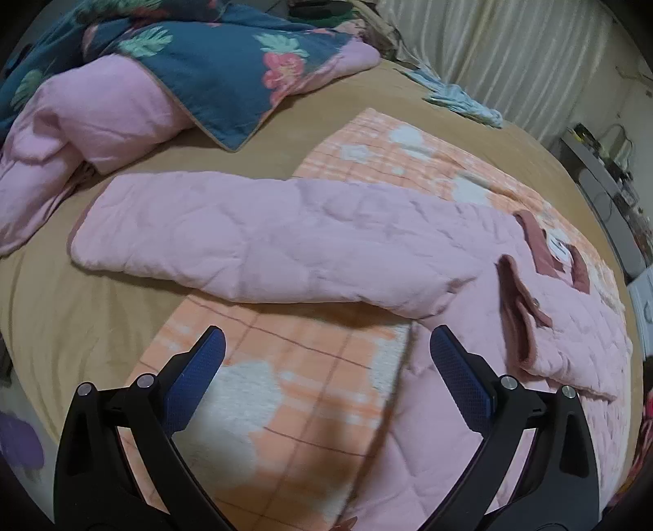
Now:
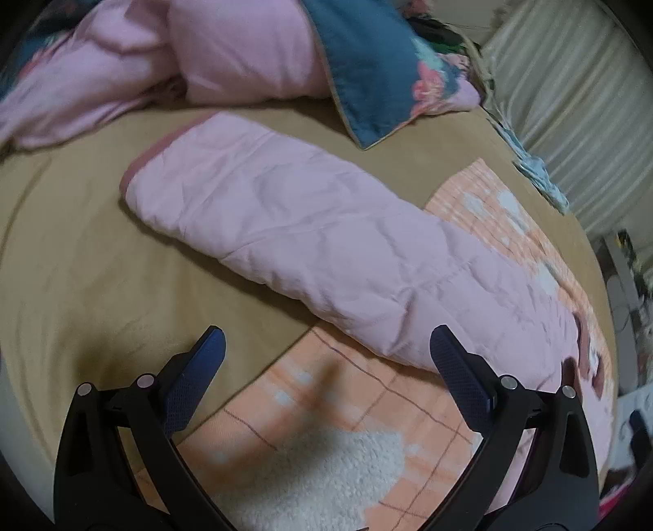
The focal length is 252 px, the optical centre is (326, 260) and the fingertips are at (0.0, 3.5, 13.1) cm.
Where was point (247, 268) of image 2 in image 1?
[135, 269]
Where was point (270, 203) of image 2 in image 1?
[143, 225]
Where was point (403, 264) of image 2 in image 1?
[243, 228]
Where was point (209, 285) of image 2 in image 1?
[127, 290]
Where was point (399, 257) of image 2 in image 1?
[240, 224]
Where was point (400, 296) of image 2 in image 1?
[240, 253]
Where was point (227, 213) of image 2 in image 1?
[121, 242]
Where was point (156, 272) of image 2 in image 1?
[98, 293]
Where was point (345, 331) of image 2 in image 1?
[201, 289]
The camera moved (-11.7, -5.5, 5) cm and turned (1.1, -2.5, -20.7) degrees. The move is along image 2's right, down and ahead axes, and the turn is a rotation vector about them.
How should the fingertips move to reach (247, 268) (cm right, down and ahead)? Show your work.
Same point in image 1: (135, 269)
Lens distortion: too large to triangulate
Estimated depth ≈ 14.6 cm
Right of the camera = (x - centre x) × depth / focal length = (247 - 326) × 14.6 / 252 = -4.6 cm
Down from the camera = (y - centre y) × depth / focal length = (268 - 260) × 14.6 / 252 = 0.5 cm
Offset = (right, down, depth) - fingertips = (-4.6, 0.5, 14.6) - (0.0, 3.5, 13.1) = (-4.6, -3.0, 1.5) cm
Would the fingertips close on that exact spot? no
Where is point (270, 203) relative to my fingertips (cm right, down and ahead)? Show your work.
Same point in image 1: (143, 225)
Lens distortion: too large to triangulate
Estimated depth ≈ 16.8 cm
Right of the camera = (x - centre x) × depth / focal length = (270 - 326) × 16.8 / 252 = -3.7 cm
Down from the camera = (y - centre y) × depth / focal length = (203 - 260) × 16.8 / 252 = -3.8 cm
Offset = (right, down, depth) - fingertips = (-3.7, -3.8, 16.8) - (0.0, 3.5, 13.1) = (-3.7, -7.3, 3.7) cm
Would the fingertips close on that exact spot? no
